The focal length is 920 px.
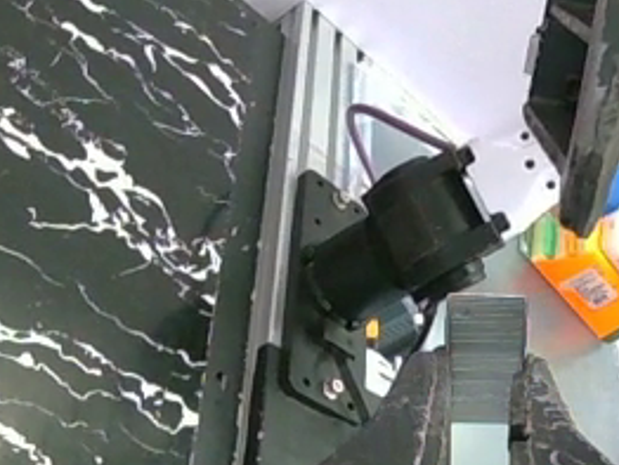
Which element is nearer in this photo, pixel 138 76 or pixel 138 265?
pixel 138 265

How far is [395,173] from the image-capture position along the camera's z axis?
0.582 meters

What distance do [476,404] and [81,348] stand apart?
1.265 feet

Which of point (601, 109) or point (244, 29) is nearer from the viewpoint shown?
point (601, 109)

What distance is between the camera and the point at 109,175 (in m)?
0.580

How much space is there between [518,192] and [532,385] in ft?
1.463

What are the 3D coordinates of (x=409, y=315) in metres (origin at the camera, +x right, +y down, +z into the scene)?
(0.079, 0.064, 0.714)

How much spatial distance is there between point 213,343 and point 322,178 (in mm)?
193

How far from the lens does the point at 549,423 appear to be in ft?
0.350

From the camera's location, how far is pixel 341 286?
24.94 inches

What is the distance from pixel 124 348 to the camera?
1.715ft

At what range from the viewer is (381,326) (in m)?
0.697

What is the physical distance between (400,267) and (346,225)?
12.0cm

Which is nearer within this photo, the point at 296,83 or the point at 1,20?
the point at 1,20

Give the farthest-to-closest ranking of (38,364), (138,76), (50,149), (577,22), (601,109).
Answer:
(138,76) > (50,149) > (38,364) > (577,22) > (601,109)

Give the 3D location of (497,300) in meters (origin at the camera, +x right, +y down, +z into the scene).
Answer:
(0.030, 0.011, 0.143)

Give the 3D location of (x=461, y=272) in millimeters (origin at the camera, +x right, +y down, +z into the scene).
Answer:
(97, 26, 579)

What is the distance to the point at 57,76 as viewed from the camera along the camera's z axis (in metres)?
0.590

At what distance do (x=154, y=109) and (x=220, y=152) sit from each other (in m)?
0.055

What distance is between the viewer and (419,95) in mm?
948

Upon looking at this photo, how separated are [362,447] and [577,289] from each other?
0.895 m

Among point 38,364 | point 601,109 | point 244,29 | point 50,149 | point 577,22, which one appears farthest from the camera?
point 244,29

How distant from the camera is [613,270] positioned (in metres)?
0.927
